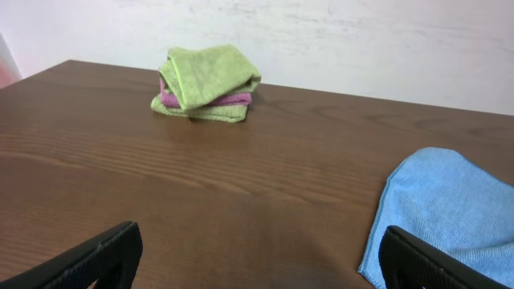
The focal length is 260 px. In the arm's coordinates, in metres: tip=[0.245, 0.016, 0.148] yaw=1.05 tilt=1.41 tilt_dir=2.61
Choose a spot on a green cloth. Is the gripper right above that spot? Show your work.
Green cloth: pixel (230, 113)
Going straight down, the gripper lands: below the image
Offset right in the image ≈ -0.039 m
Offset up in the image ≈ 0.349 m
Image right, in the arm's axes = (cos(yaw), sin(yaw)) = (cos(1.05), sin(1.05)) = (0.498, 0.867)
Image up, in the arm's axes = (-sin(yaw), cos(yaw)) = (-0.867, 0.498)
Move = offset right * image right + offset up * image up = -0.039 * (0.498, 0.867) + 0.349 * (-0.867, 0.498) = (-0.322, 0.140) m
Target = tip + move = (0.245, 0.016) + (-0.322, 0.140) = (-0.077, 0.156) m
Length of the move = sqrt((-0.322)^2 + 0.140^2) = 0.351 m
Lined up (within 0.02 m)? 0.351 >= 0.02, so no
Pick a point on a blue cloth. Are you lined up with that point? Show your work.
Blue cloth: pixel (445, 200)
Going straight down, the gripper lands: below the image
Offset right in the image ≈ 0.264 m
Offset up in the image ≈ 0.184 m
Image right, in the arm's axes = (cos(yaw), sin(yaw)) = (cos(1.05), sin(1.05)) = (0.498, 0.867)
Image up, in the arm's axes = (-sin(yaw), cos(yaw)) = (-0.867, 0.498)
Move = offset right * image right + offset up * image up = 0.264 * (0.498, 0.867) + 0.184 * (-0.867, 0.498) = (-0.028, 0.321) m
Target = tip + move = (0.245, 0.016) + (-0.028, 0.321) = (0.217, 0.337) m
Length of the move = sqrt((-0.028)^2 + 0.321^2) = 0.322 m
Lined up (within 0.02 m)? 0.322 >= 0.02, so no
